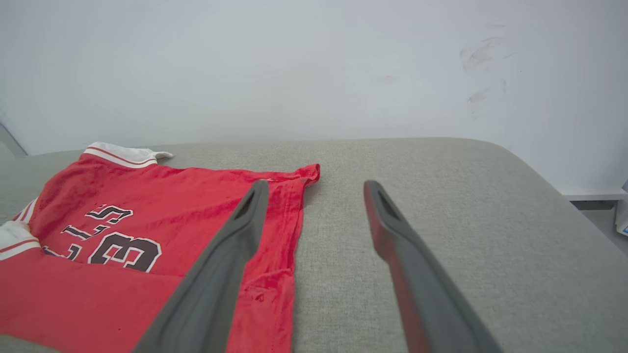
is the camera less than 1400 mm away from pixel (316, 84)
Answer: Yes.
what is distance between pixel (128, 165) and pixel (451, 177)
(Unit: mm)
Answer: 485 mm.
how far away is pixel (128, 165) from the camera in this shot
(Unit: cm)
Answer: 37.2 cm.
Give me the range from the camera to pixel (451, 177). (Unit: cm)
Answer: 32.7 cm.
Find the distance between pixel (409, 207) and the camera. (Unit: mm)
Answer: 281 mm.
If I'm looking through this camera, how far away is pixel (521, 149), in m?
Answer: 0.604 m.
